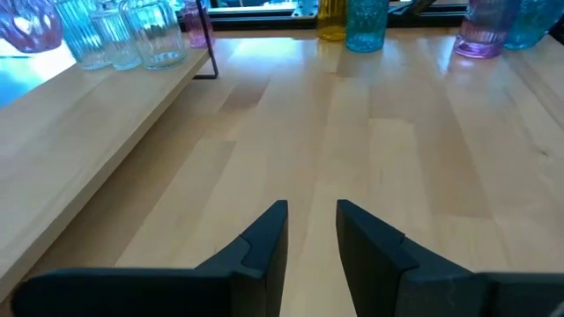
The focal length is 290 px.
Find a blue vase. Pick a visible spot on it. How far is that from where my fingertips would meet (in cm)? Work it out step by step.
Where the fingertips would meet: at (310, 211), depth: about 11.0 cm
Blue vase: at (371, 39), depth: about 44.9 cm
Forward = object depth - fingertip depth = 44.9 - 11.0 = 33.9 cm
Right of the fingertips: about 12.8 cm
Down from the fingertips: about -21.3 cm
Total distance = sqrt(forward^2 + right^2 + down^2) = sqrt(33.9^2 + 12.8^2 + (-21.3)^2) = 42.0 cm
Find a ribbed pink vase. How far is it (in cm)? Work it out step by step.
Location: (490, 13)
Opposite edges: (465, 18), (507, 33)
Apparent span = sqrt((507 - 465)^2 + (33 - 18)^2) = 45 px
Physical span: about 6.0 cm
Distance = focal length * physical span / apparent span = 290 * 6.0 / 45 = 38.7 cm
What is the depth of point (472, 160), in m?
0.26
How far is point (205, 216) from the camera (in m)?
0.24
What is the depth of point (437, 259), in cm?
6.3
